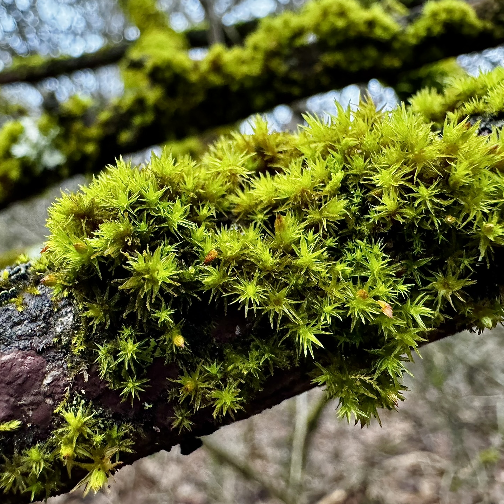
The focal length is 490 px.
distance camera the moss clump near (69, 451)
Answer: 5.0cm
distance the point at (481, 152) and the moss clump near (69, 451)
Answer: 5.5cm
In this picture, how far from the camera is the moss near (318, 245)?
Answer: 5.6cm
Is the point at (271, 291) at less than 8.7cm from the camera? True or false?
Answer: true
